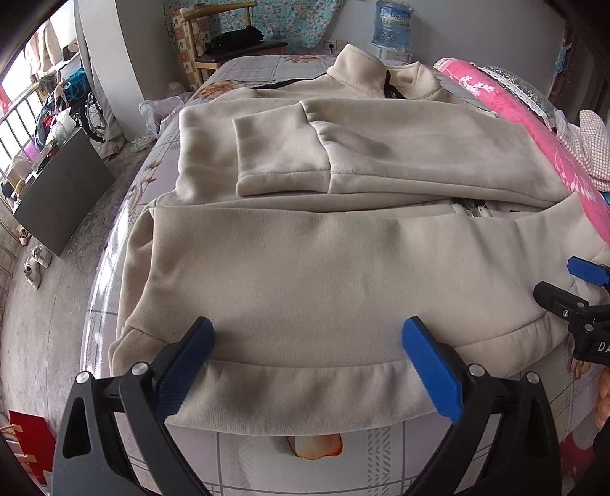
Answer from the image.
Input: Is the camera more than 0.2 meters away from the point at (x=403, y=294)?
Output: No
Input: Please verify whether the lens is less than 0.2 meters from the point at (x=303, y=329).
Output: Yes
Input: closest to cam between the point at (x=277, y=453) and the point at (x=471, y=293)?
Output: The point at (x=277, y=453)
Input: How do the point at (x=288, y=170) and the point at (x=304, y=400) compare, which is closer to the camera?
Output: The point at (x=304, y=400)
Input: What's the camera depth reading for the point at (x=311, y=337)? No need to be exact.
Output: 0.11 meters
